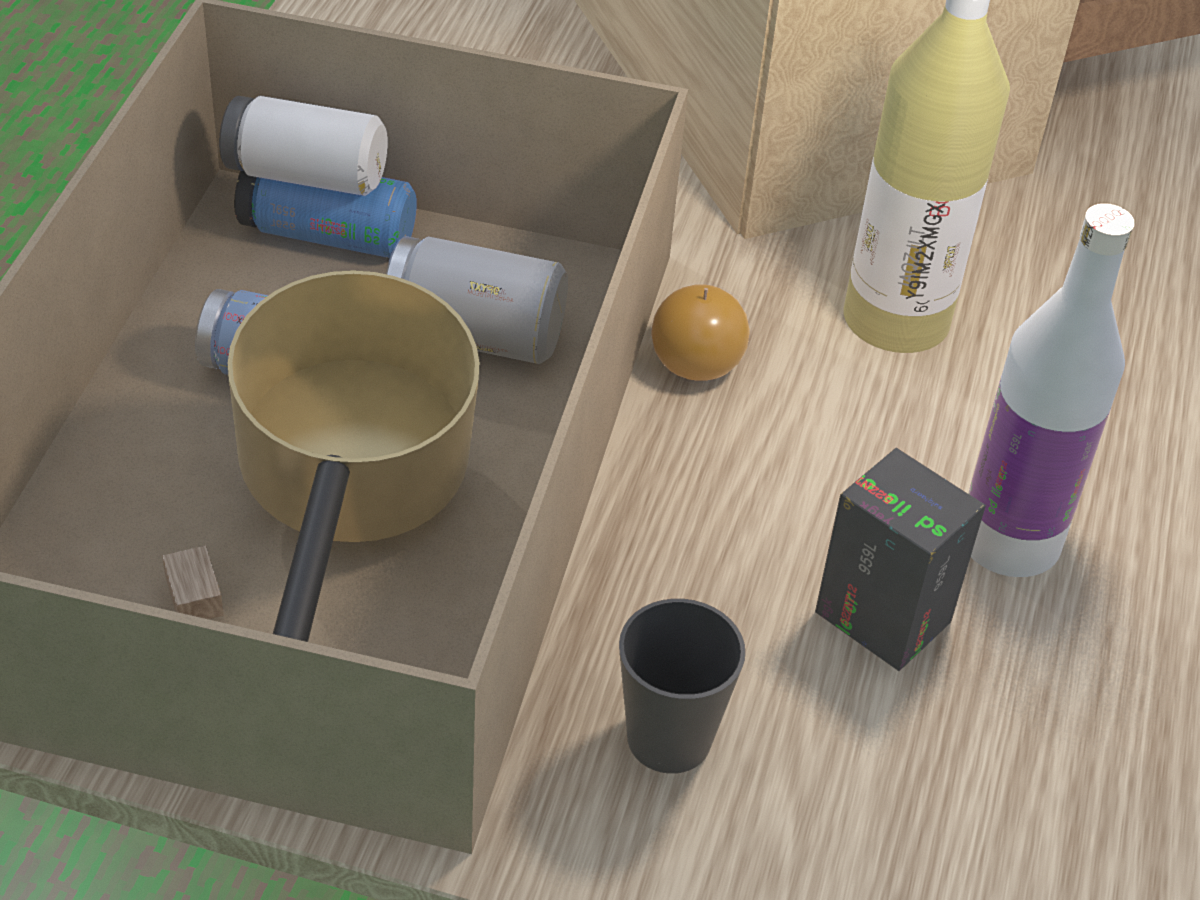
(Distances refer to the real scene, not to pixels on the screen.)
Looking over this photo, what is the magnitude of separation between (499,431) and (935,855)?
0.461m

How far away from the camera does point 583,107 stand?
5.109 feet

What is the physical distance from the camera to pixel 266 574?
1.384 metres

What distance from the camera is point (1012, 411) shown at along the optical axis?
1.332 metres

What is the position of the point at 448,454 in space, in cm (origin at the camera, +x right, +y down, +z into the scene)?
(-10.3, 0.3, 134.6)

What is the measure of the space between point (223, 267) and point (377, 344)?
0.721ft

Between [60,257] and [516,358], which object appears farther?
[516,358]

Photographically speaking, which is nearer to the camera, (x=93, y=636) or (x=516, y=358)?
(x=93, y=636)

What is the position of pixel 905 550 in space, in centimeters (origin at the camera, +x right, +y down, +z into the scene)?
(19.9, 6.5, 128.8)

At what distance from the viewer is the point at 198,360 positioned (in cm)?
149.4

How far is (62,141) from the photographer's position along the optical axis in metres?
3.146

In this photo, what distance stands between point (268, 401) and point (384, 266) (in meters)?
0.225

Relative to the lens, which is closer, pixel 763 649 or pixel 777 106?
pixel 763 649

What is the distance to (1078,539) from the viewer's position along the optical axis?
145.7cm

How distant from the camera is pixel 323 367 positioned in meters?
1.460

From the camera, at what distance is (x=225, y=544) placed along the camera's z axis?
1401 mm

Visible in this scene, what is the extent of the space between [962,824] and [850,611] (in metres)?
0.168
